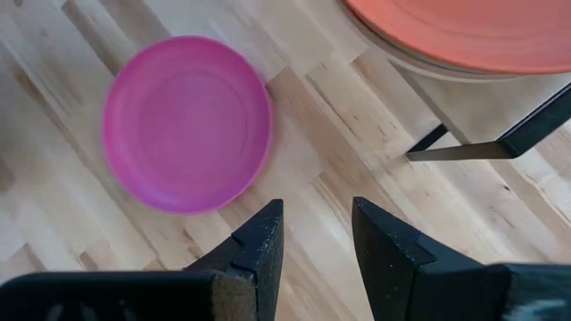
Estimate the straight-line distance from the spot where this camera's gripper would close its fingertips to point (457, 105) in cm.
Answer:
11.9

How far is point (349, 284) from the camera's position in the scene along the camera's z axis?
321 mm

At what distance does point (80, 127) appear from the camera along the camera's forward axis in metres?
0.358

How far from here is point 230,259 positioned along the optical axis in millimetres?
62

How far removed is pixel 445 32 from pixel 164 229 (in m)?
0.338

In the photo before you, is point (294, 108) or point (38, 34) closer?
point (294, 108)

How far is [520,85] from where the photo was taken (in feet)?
0.535

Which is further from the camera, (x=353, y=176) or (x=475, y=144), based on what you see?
(x=353, y=176)

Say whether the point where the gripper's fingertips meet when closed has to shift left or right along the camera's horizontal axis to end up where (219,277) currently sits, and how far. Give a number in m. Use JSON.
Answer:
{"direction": "left", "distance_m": 0.020}

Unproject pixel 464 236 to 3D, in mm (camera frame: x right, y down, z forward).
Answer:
(187, 81, 308)

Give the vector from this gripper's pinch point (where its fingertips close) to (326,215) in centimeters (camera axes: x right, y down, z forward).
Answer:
(3.0, 4.2, 21.5)

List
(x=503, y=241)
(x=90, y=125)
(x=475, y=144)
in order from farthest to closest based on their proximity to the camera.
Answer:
(x=90, y=125), (x=503, y=241), (x=475, y=144)

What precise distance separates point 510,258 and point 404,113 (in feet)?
0.621

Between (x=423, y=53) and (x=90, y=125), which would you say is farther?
(x=90, y=125)

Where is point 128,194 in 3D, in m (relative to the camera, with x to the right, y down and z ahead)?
(-0.197, 0.041, 0.350)

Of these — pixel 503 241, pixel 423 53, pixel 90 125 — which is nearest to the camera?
pixel 423 53

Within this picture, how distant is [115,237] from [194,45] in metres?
0.250

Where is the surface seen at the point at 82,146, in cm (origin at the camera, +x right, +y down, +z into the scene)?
(-26.0, -1.9, 35.8)

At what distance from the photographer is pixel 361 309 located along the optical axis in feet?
1.047

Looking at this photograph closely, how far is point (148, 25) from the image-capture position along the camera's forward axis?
350 mm

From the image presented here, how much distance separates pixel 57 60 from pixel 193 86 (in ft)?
0.615

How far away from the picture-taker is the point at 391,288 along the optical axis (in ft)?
0.238

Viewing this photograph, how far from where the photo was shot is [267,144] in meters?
0.308

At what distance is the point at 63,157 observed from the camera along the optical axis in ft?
1.181

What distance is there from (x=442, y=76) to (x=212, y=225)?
280 mm

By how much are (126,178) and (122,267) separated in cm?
11.2

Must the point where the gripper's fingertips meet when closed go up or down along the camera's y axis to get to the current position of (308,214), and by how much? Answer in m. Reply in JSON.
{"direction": "down", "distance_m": 0.041}
